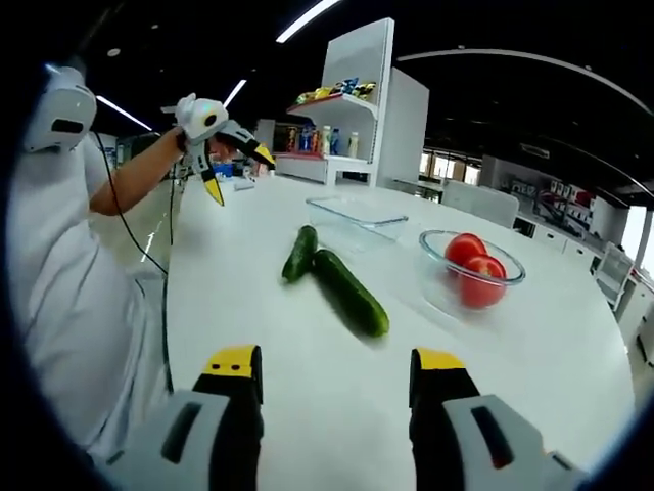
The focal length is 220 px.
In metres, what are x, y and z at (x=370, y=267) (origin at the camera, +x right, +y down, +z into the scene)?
(0.048, 0.034, 0.325)

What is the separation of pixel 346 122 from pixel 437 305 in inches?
55.07

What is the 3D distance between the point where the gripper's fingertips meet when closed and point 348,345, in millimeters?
64

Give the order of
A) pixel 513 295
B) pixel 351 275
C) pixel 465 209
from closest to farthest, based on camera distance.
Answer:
pixel 351 275 < pixel 513 295 < pixel 465 209

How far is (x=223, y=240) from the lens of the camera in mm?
356

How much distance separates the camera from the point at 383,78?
1.039m

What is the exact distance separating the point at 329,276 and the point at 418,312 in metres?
0.114

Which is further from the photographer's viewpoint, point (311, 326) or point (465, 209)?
point (465, 209)

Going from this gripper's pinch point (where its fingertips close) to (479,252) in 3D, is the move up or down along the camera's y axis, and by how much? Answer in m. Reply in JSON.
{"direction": "up", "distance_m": 0.045}

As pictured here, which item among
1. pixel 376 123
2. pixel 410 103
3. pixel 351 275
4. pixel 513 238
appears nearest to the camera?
pixel 351 275

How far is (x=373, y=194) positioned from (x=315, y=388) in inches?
37.59

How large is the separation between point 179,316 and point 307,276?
17.2 centimetres

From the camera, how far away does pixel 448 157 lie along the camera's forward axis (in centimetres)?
494.6

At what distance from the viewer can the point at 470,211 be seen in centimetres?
103.6

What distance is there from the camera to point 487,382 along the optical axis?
0.131m

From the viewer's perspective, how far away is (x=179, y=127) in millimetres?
277

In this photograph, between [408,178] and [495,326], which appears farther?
[408,178]

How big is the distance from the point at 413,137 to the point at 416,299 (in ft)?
11.072

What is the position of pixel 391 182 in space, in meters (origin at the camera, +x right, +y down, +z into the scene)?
(0.759, -0.899, 2.930)

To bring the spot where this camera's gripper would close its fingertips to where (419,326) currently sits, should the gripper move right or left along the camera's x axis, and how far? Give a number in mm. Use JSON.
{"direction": "right", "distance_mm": 75}

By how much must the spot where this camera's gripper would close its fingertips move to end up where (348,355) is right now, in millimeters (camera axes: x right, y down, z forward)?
(-3, 40, 41)

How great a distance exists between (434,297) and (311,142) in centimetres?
128.9

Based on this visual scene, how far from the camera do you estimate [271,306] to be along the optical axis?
21.7cm

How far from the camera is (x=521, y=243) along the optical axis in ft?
1.917

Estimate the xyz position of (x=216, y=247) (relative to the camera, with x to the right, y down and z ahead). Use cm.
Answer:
(-21.3, 0.3, 32.8)

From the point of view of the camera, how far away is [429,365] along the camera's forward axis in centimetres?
8.0

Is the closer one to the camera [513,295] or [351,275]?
[351,275]
